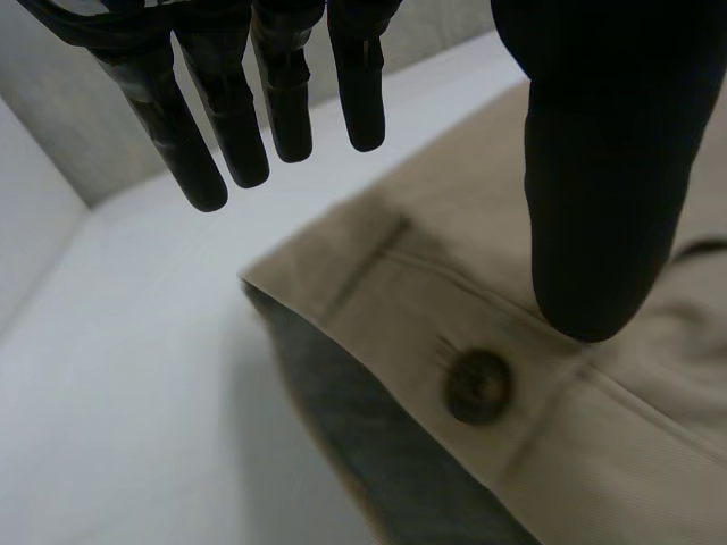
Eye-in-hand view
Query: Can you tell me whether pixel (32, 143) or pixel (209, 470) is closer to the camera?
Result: Pixel (209, 470)
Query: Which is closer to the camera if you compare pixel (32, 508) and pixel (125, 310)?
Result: Pixel (32, 508)
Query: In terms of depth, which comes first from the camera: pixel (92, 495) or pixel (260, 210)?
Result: Pixel (92, 495)
